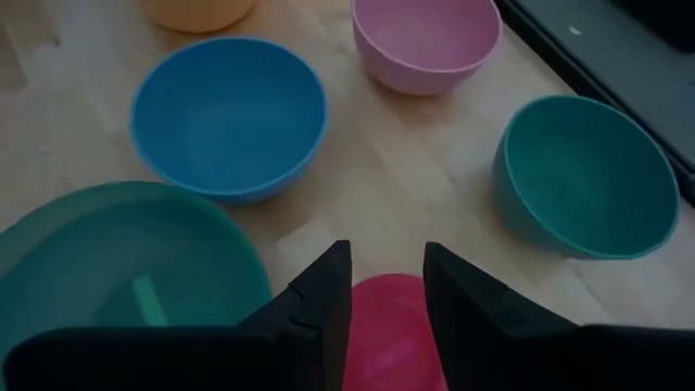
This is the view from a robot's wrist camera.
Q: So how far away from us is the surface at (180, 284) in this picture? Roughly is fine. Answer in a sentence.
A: From the look of it, the surface at (180, 284) is 265 millimetres from the camera.
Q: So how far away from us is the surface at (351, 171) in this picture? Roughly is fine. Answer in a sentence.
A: From the look of it, the surface at (351, 171) is 343 millimetres from the camera.
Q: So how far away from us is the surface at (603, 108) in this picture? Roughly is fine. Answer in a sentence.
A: From the look of it, the surface at (603, 108) is 316 millimetres from the camera.
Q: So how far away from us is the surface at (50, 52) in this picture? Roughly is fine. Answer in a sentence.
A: From the look of it, the surface at (50, 52) is 362 millimetres from the camera.
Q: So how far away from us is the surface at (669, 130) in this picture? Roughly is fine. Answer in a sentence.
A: From the look of it, the surface at (669, 130) is 1419 millimetres from the camera.
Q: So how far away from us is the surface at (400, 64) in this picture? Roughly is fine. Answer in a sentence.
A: From the look of it, the surface at (400, 64) is 315 millimetres from the camera.
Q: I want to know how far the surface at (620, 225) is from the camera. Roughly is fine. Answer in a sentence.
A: Along the camera's viewing axis, the surface at (620, 225) is 310 millimetres out.
